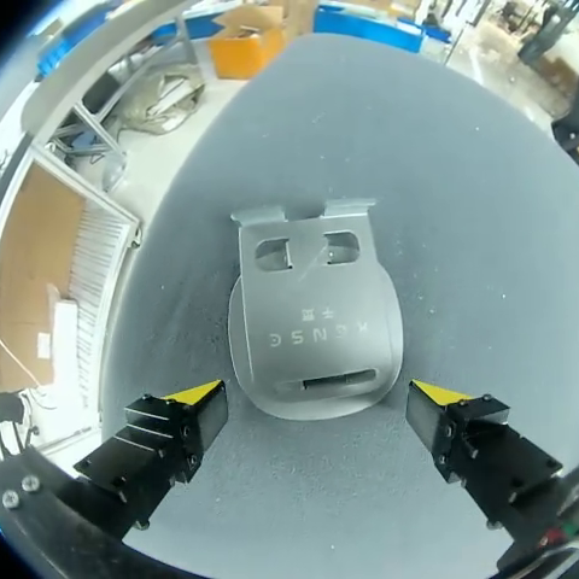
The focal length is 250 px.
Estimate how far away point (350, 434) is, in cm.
11.8
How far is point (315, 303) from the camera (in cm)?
10.5
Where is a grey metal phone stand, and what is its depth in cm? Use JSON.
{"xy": [311, 319], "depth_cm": 10.3}
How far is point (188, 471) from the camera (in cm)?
6.2
